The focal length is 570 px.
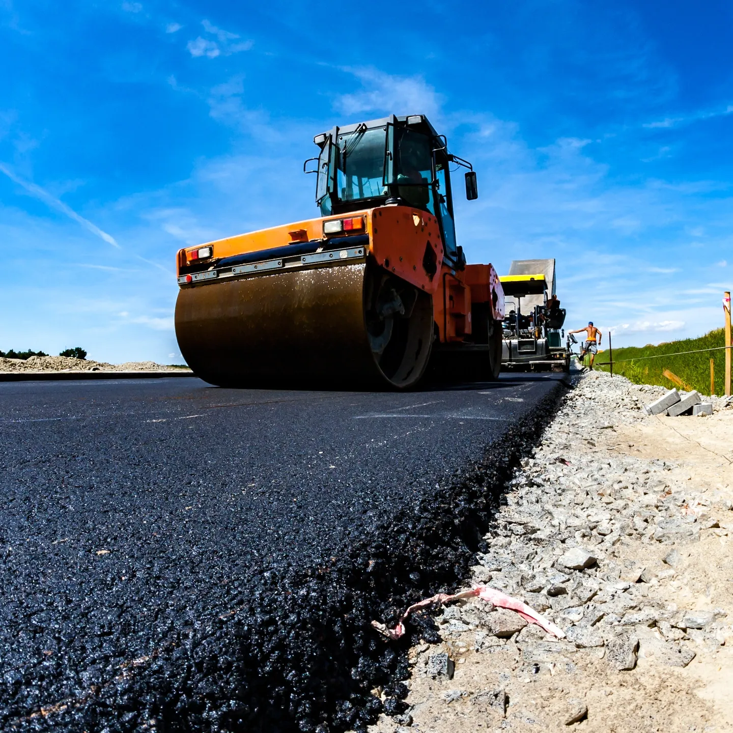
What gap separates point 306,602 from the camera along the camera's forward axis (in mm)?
1120

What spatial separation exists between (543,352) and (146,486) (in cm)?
1298

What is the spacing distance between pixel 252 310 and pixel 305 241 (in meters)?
0.79

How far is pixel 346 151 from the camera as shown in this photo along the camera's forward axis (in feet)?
20.5

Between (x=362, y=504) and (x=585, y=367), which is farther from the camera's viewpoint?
(x=585, y=367)

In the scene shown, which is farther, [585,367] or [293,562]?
[585,367]

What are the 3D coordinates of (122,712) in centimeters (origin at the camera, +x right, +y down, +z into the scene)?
(-34, 48, 80)

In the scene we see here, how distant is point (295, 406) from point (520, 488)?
5.94 feet

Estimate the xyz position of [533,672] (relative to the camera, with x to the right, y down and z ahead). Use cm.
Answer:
(35, 64, 120)

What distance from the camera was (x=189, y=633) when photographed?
0.95 m

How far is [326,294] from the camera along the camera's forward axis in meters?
4.79

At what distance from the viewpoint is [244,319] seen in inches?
205

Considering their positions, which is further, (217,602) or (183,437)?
(183,437)

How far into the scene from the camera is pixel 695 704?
3.65 ft

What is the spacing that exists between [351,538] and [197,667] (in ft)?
1.87

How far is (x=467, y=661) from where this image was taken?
123cm

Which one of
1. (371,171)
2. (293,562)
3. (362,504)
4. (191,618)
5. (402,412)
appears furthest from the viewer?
(371,171)

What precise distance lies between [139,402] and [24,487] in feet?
8.16

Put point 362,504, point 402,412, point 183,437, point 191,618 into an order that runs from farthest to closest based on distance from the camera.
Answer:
point 402,412
point 183,437
point 362,504
point 191,618

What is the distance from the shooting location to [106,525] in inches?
55.6

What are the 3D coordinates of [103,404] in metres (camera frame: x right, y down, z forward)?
(-1.85, 0.27, 4.01)

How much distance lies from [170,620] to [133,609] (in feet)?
0.26

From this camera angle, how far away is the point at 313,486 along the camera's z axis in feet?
5.94
